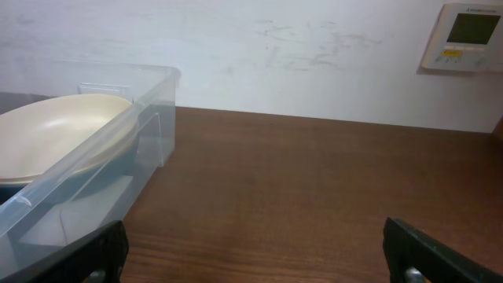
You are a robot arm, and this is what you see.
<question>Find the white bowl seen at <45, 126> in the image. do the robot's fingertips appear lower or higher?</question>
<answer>Lower</answer>
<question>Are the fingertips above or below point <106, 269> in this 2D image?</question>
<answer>Above</answer>
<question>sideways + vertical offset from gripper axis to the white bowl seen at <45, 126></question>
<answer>Left: 31.9cm, then down: 7.3cm</answer>
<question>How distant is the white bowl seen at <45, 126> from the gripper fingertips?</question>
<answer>43.9cm</answer>
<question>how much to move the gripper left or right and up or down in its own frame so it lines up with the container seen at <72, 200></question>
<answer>Left: 14.2cm, then down: 5.7cm</answer>
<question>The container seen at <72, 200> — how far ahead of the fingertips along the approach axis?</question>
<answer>9.2cm</answer>
